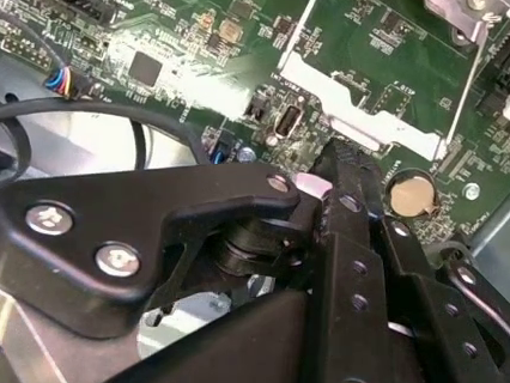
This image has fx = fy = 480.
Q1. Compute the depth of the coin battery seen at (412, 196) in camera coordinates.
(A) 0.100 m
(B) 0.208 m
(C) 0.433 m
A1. (B) 0.208 m

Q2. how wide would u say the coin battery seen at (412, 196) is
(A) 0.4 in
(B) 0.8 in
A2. (B) 0.8 in

